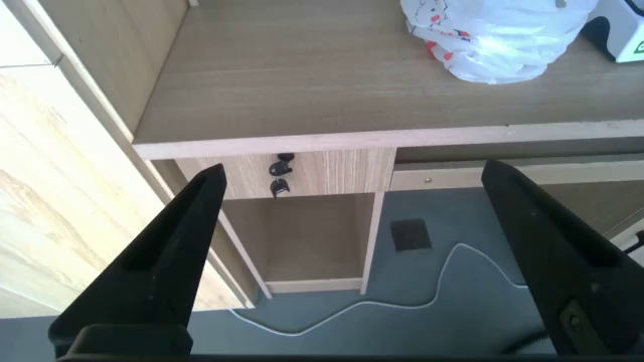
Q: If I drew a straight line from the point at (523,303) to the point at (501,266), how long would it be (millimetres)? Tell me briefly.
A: About 119 mm apart.
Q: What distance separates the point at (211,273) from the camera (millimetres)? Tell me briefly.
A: About 702 mm.
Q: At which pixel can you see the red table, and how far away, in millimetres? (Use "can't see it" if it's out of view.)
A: can't see it
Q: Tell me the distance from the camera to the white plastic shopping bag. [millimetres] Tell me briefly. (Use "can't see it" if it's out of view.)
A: About 383 mm from the camera.
